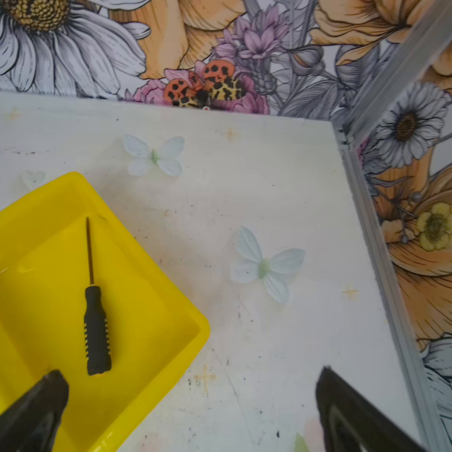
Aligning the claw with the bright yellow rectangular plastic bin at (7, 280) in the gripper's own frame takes 22.4 cm to the left and 10.0 cm down.
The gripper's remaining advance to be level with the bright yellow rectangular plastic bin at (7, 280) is 19.7 cm.
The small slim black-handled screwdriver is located 21.6 cm from the end effector's fingertips.
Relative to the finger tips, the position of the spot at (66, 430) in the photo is lower.
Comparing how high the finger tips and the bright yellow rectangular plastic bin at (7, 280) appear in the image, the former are lower.
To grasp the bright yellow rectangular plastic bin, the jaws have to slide left.
